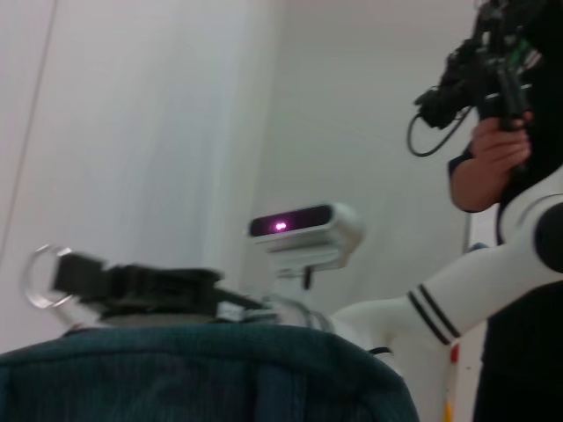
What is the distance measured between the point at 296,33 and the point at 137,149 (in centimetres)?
89.5

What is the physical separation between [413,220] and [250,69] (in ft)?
1.955

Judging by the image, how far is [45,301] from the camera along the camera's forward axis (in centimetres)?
66.7

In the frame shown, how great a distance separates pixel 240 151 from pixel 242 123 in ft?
0.228

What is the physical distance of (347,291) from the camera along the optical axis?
1455 mm

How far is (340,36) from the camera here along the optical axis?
1.560 metres

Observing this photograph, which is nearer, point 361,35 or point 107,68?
point 107,68

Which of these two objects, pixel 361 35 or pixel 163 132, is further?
pixel 361 35

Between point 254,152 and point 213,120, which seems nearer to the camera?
point 213,120

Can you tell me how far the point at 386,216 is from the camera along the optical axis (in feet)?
4.841

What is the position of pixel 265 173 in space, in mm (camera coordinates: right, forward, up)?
(-30, 1524, 114)

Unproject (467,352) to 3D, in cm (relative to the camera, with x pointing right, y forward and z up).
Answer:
(47.4, 133.6, -34.3)

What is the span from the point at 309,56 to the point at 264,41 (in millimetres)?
198

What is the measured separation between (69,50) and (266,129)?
36.05 inches

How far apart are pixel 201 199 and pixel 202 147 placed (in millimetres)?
110

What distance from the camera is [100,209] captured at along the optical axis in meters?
0.760

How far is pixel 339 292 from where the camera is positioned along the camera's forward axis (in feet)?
4.780

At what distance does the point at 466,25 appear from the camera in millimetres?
1530

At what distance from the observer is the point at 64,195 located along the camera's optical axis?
2.216ft

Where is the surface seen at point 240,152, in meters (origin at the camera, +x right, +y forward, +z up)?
(-0.088, 1.340, 0.153)

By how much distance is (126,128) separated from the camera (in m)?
0.799

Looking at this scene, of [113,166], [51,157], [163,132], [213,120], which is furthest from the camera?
[213,120]

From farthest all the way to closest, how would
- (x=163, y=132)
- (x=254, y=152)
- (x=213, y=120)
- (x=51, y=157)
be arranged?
(x=254, y=152) > (x=213, y=120) > (x=163, y=132) > (x=51, y=157)
